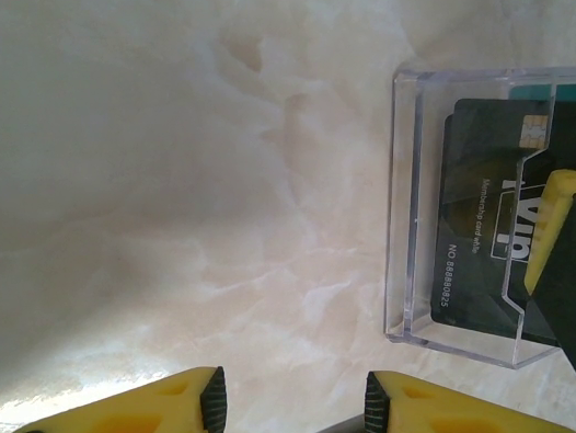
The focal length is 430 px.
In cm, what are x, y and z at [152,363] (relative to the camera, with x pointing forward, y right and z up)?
(11.5, -3.6, -4.0)

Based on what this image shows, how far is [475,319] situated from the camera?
15.6 centimetres

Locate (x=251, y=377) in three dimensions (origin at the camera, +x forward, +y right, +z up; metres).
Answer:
(0.137, -0.012, -0.052)

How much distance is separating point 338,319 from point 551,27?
0.181m

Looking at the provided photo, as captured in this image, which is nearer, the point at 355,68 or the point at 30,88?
the point at 30,88

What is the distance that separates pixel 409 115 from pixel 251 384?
110 mm

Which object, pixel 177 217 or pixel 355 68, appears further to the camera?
pixel 355 68

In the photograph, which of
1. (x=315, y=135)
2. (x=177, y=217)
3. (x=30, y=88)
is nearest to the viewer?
(x=30, y=88)

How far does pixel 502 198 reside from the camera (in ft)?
0.476

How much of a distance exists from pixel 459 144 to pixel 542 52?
0.100 meters

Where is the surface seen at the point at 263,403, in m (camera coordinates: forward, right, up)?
(0.142, -0.008, -0.063)

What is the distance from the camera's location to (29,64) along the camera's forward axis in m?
0.086

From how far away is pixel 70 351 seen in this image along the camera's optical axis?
0.332ft

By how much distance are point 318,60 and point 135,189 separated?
0.066 meters

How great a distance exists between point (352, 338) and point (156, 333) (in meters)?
0.080

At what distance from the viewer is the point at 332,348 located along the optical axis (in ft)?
0.519

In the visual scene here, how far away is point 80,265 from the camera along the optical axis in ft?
0.325

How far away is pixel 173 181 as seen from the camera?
4.30 inches

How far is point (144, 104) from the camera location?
0.333 ft

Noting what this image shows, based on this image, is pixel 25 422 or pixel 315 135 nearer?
pixel 25 422

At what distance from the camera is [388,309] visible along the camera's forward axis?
17.4 cm

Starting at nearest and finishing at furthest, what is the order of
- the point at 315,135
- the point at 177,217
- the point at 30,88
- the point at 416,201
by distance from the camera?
the point at 30,88
the point at 177,217
the point at 315,135
the point at 416,201

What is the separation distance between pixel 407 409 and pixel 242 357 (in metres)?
0.073
